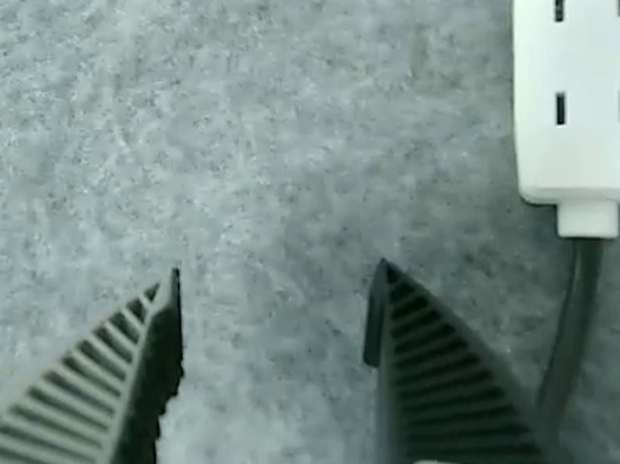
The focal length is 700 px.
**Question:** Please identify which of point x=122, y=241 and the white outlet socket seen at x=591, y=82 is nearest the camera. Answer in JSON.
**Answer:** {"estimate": "white outlet socket seen at x=591, y=82"}

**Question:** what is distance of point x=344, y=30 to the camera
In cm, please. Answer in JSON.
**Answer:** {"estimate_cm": 18.3}

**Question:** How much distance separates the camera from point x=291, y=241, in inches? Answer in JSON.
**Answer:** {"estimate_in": 6.8}

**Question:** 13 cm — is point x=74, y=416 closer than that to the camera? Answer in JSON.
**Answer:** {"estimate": true}

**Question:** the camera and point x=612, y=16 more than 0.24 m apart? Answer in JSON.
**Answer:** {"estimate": false}

